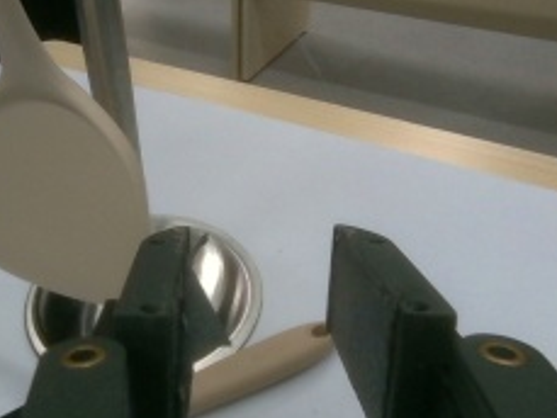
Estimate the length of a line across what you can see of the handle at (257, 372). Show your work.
True size: about 2.1 cm
Opposite edges: (248, 349), (264, 387)
Apparent size = sqrt((264 - 248)^2 + (387 - 349)^2) = 41 px
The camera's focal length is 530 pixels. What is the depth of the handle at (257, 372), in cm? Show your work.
Distance from the camera = focal length * true size / apparent size = 530 * 2.1 / 41 = 27.1 cm
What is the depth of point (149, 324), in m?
0.074
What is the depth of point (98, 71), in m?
0.226
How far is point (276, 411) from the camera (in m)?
0.268
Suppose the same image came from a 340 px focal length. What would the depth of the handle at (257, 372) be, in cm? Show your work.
Distance from the camera = focal length * true size / apparent size = 340 * 2.1 / 41 = 17.4 cm
